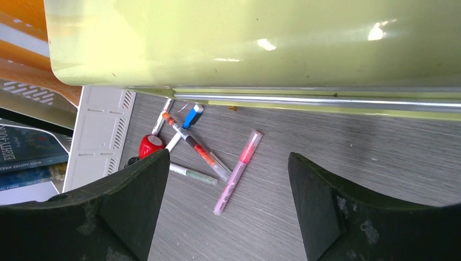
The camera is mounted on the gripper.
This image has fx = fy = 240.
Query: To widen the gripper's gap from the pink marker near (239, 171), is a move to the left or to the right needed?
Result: left
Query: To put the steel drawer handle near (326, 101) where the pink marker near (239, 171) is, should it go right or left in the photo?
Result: left
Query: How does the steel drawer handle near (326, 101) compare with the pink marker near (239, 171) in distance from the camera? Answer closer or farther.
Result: closer
